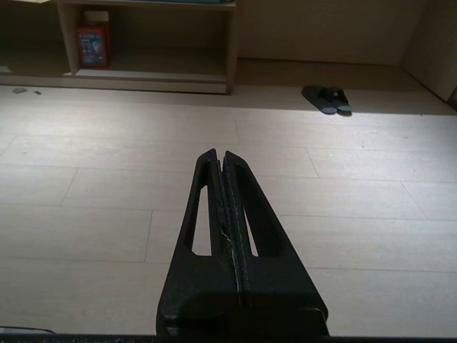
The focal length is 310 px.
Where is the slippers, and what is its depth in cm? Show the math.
Pixel: (327, 98)
Endpoints: (304, 97), (348, 103)
Span in the image = √((348 - 304)² + (103 - 97)²) = 44 px
Physical span ≈ 22.2 cm
Depth = focal length · physical span / span in the image = 310 · 22.2 / 44 = 156.4 cm
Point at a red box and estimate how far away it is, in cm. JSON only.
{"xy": [92, 44], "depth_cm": 157.6}
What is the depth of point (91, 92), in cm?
158.7
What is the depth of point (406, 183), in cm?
115.9
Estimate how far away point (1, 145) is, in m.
1.212
